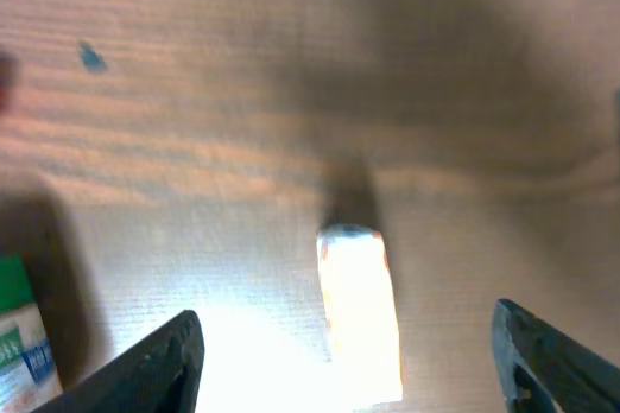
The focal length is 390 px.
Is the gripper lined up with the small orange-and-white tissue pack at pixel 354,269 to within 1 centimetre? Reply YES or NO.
NO.
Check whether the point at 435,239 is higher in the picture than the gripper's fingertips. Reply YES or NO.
YES.
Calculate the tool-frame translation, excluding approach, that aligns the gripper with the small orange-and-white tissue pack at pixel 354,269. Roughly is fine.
Right by 1 centimetre and down by 3 centimetres.
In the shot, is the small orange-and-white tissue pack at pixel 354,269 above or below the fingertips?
The small orange-and-white tissue pack at pixel 354,269 appears above the fingertips in the shot.
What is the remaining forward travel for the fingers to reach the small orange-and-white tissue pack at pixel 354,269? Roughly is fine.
7 centimetres.
